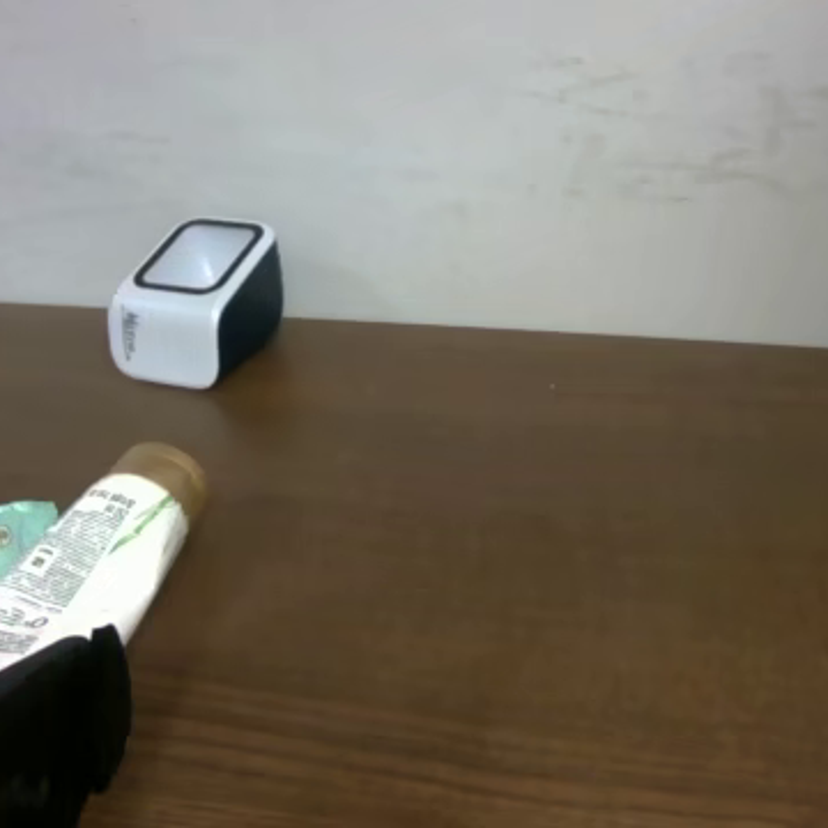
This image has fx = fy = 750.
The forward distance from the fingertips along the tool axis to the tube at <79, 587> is 17.1 centimetres.
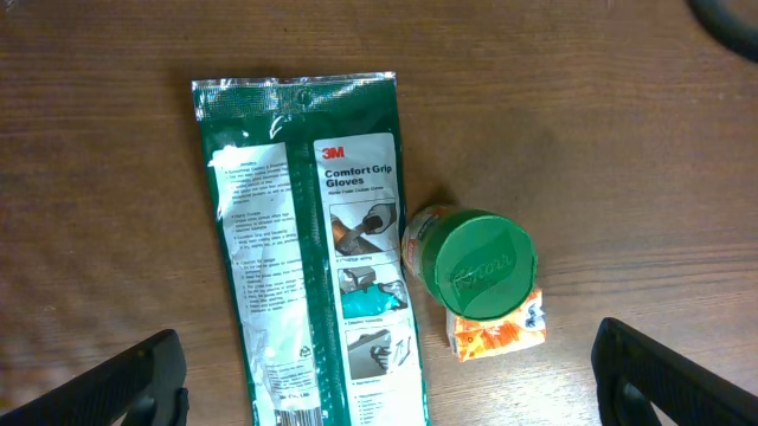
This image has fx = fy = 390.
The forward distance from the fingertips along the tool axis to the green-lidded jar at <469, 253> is 12.1 centimetres.
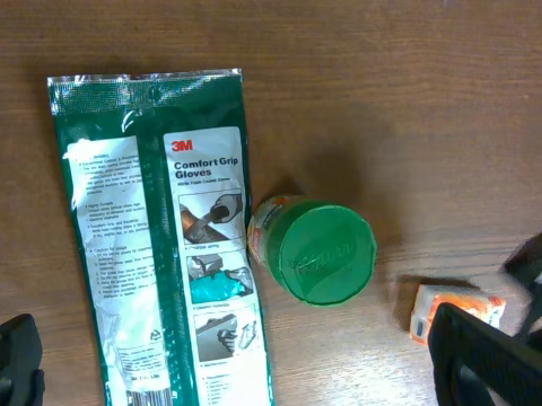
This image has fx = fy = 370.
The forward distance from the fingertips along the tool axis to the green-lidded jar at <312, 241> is 12.1 centimetres.
